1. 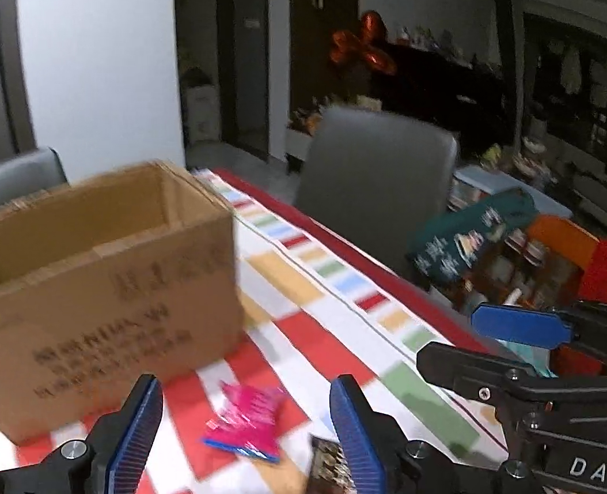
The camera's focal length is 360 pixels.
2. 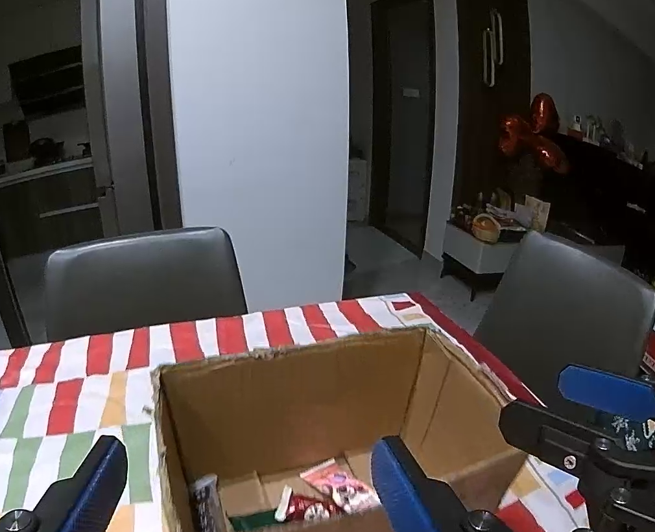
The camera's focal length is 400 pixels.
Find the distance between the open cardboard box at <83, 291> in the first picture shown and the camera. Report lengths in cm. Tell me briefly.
Approximately 18.5 centimeters.
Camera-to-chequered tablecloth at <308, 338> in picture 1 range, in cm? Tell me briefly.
Maybe 34.7 centimeters.
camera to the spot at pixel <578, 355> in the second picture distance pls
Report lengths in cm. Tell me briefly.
I'd say 70.1 centimeters.
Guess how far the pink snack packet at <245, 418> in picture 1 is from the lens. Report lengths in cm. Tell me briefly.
Close to 23.0 centimeters.
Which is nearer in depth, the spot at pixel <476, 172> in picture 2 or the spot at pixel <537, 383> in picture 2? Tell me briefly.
The spot at pixel <537, 383> in picture 2, it seems.
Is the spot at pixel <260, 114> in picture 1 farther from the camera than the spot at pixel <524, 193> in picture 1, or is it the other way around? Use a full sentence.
The spot at pixel <260, 114> in picture 1 is the farther one.
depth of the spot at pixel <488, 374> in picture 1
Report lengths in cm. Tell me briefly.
Approximately 11.1 centimeters.
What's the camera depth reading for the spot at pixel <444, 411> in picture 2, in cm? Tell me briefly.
The depth is 32.3 centimeters.
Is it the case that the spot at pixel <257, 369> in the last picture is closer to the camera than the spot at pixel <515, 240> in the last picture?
Yes.
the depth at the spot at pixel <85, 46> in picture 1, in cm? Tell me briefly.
I'd say 96.7 centimeters.
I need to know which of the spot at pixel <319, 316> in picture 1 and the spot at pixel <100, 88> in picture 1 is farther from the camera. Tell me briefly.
The spot at pixel <100, 88> in picture 1, by depth.
